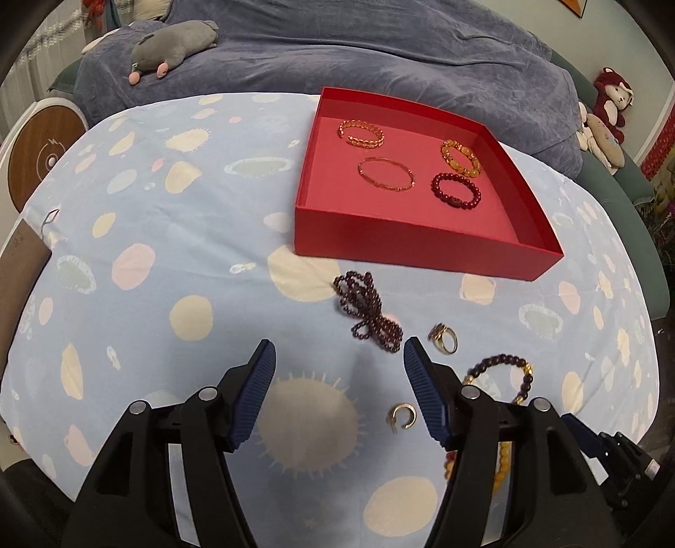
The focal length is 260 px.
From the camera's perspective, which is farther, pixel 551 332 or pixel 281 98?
pixel 281 98

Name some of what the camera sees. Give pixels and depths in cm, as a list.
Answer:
- red cardboard tray (417,249): 18.1 cm

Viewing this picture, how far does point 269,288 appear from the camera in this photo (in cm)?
17.7

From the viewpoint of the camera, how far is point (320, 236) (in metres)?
0.173

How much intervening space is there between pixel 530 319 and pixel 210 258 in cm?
28.4

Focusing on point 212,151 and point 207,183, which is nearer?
point 207,183

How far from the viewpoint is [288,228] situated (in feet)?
0.674

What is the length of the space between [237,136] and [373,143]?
16.6cm

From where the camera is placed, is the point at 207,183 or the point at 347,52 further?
the point at 347,52

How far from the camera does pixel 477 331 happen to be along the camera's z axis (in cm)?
18.1

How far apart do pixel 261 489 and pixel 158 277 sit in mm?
168

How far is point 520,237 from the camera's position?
238mm

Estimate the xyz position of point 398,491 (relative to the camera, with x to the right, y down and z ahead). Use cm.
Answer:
(3.8, 13.7, 11.8)

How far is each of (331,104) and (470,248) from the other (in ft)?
0.857

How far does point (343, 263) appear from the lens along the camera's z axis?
0.195 metres

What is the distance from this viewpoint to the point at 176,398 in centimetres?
12.9

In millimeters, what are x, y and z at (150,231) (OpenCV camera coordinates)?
(-169, -38, 187)

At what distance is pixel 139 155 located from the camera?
24.0 cm
